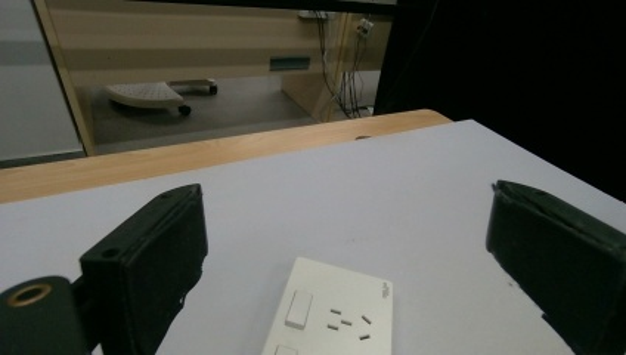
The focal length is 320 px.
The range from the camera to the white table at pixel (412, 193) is 0.42 metres.
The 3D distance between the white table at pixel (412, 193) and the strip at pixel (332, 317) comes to 0.23 metres.
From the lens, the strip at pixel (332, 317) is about 0.24 metres away.
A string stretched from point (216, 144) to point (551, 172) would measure 0.54 metres.
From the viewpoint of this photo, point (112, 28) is 1.15 metres away.
